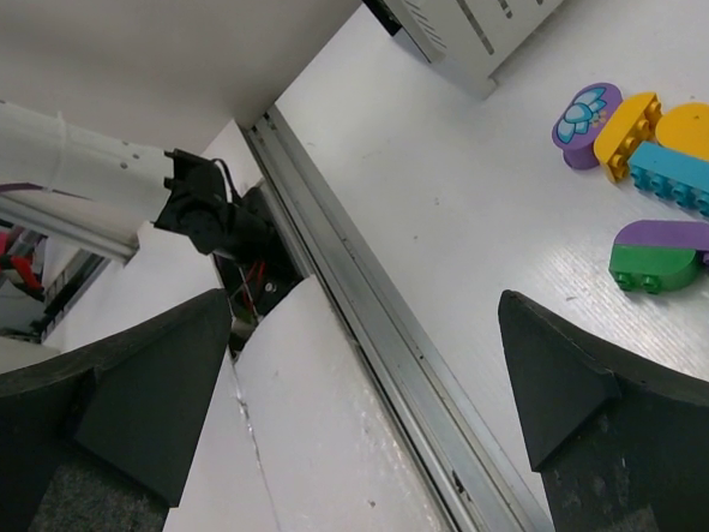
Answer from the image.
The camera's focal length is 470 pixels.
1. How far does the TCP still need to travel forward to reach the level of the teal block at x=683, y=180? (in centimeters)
Roughly 14.4 centimeters.
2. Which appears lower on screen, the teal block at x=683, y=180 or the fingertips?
The fingertips.
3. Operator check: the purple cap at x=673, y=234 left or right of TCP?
Right.
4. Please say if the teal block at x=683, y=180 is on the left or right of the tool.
Right.
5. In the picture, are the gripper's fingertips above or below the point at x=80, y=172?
Below.
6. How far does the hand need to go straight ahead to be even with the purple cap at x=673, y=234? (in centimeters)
Roughly 11.2 centimeters.
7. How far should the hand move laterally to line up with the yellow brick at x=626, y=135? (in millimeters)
Right: 183 millimeters.
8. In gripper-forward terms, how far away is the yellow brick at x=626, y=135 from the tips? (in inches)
Roughly 7.7 inches.
